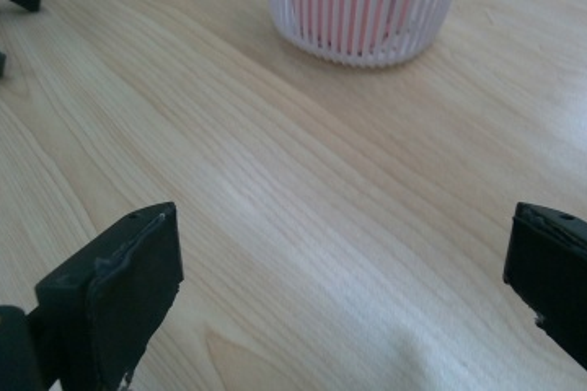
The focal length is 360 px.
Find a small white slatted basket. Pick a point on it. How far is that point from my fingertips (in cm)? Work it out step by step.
Where the fingertips would meet: pixel (338, 215), depth ≈ 11.2 cm
Small white slatted basket: pixel (361, 33), depth ≈ 21.3 cm
Forward = object depth - fingertip depth = 21.3 - 11.2 = 10.1 cm
Right of the fingertips ≈ 2.1 cm
Down from the fingertips ≈ -10.4 cm
Distance = √(forward² + right² + down²) = √(10.1² + 2.1² + (-10.4)²) = 14.6 cm
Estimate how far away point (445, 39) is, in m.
0.25
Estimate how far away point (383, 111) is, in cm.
21.9
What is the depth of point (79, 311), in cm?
5.7
